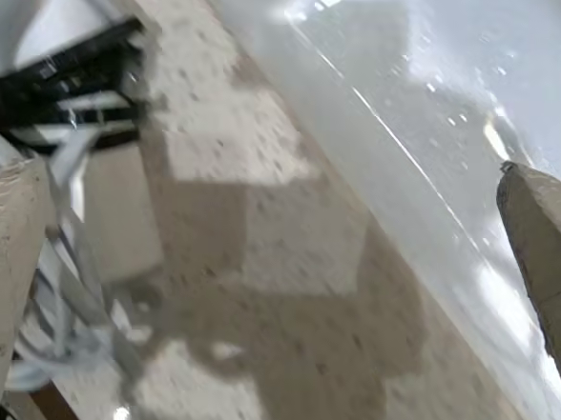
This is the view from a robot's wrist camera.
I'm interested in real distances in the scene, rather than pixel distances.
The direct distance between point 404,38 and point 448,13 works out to 24 mm.
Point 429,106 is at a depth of 308 mm.
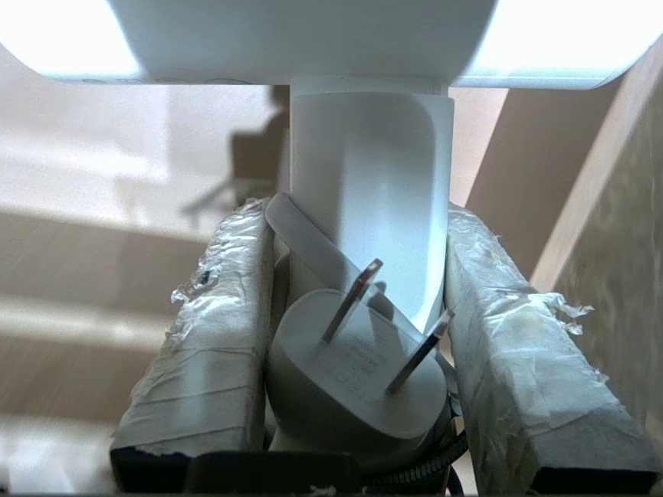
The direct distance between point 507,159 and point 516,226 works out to 51 mm.
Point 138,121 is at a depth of 332 mm.
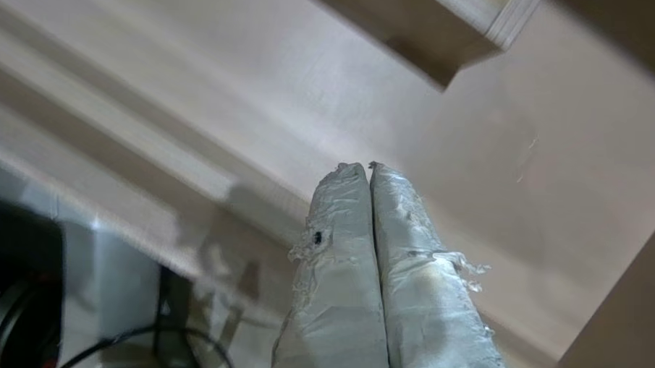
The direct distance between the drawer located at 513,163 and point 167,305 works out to 357 mm.
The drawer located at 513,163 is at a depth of 410 mm.
